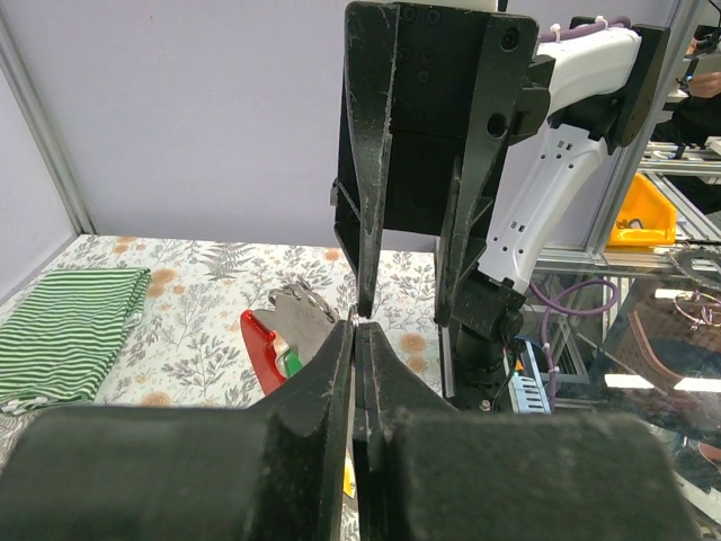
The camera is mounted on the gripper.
(1) how far is the surface at column 626, row 89 from the surface at column 231, row 131 in real life
Measure in millimeters.
Solution: 606 millimetres
(2) Find the depth of the surface at column 498, row 52. Measure in millimeters.
Solution: 167 millimetres
(3) Of the two, the surface at column 181, row 402 and the surface at column 626, row 89, which is closest to the camera?
Solution: the surface at column 626, row 89
